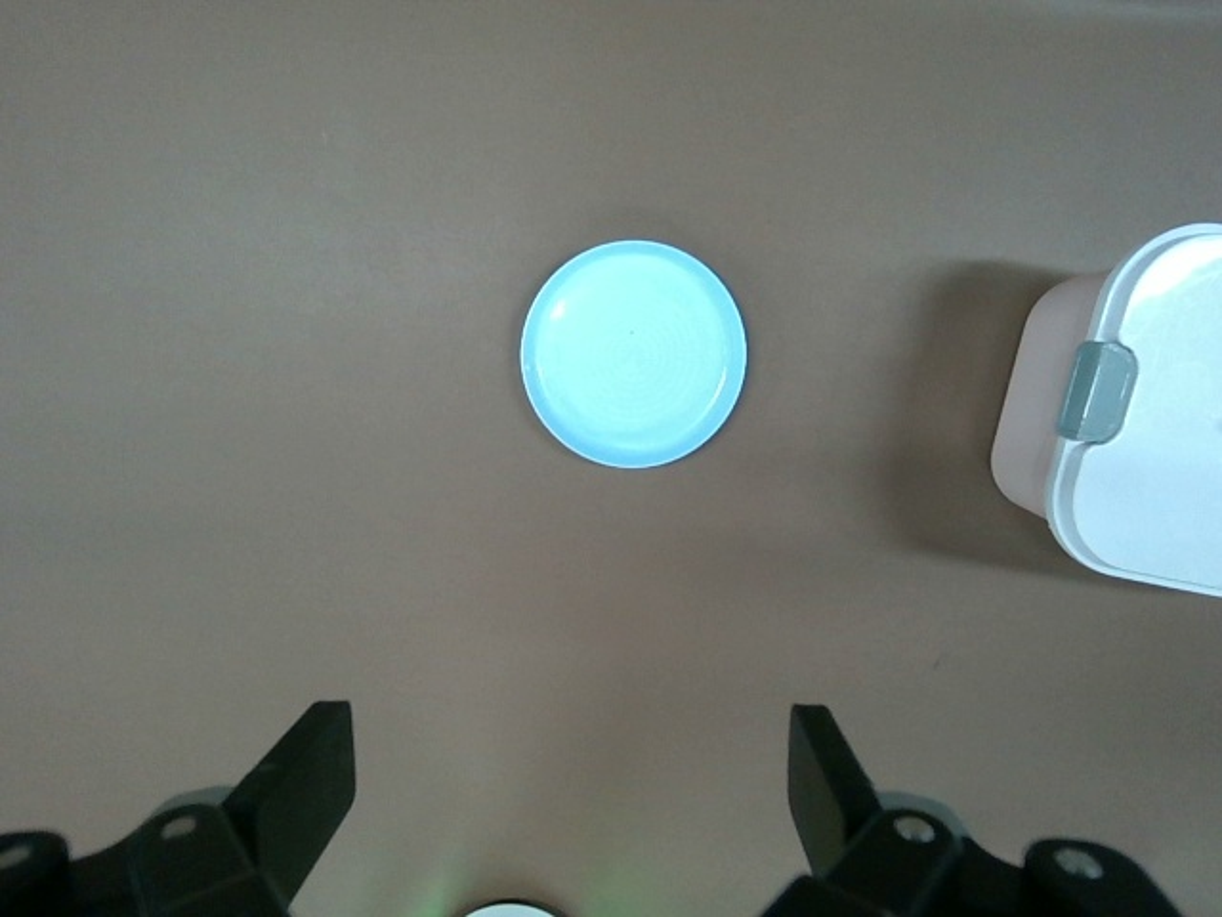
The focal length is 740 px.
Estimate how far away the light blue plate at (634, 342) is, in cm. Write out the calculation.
Actual size: about 18.5 cm
Edge pixels: (633, 241), (633, 467)
Size in the image = 467 - 241 = 226 px
Distance = focal length * actual size / size in the image = 740 * 18.5 / 226 = 60.6 cm
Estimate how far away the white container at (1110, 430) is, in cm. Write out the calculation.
Actual size: about 20.1 cm
Edge pixels: (1106, 276), (1106, 574)
Size in the image = 574 - 276 = 298 px
Distance = focal length * actual size / size in the image = 740 * 20.1 / 298 = 49.9 cm
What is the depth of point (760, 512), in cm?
65.1
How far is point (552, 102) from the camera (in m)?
0.593
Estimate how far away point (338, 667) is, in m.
0.670
